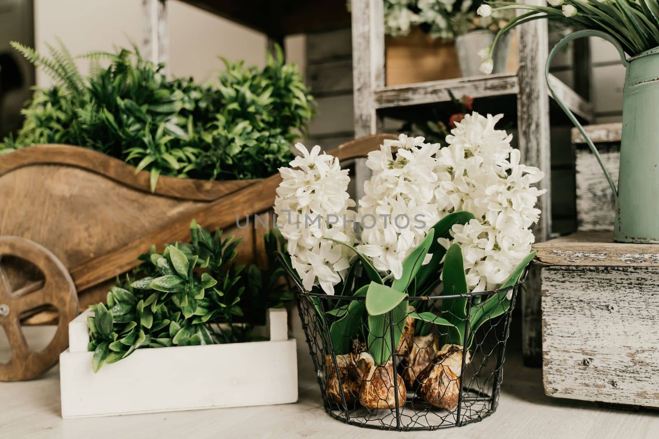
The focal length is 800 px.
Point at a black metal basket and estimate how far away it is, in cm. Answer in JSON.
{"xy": [413, 363], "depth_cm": 90.2}
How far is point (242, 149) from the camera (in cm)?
112.6
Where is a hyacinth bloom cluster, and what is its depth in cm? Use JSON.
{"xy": [413, 205], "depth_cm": 78.8}
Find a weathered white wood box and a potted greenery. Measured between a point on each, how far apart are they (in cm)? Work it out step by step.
Weathered white wood box: at (180, 375), depth ≈ 90.3 cm
Potted greenery: at (412, 273), depth ≈ 81.7 cm
Difference in the image plane ≈ 28.0 cm
Depth difference = 90.3 - 81.7 = 8.6 cm
Straight-line distance = √(difference in the image plane² + depth difference²) = √(28.0² + 8.6²) = 29.3 cm
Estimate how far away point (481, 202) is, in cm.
82.8
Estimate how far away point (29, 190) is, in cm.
110.7
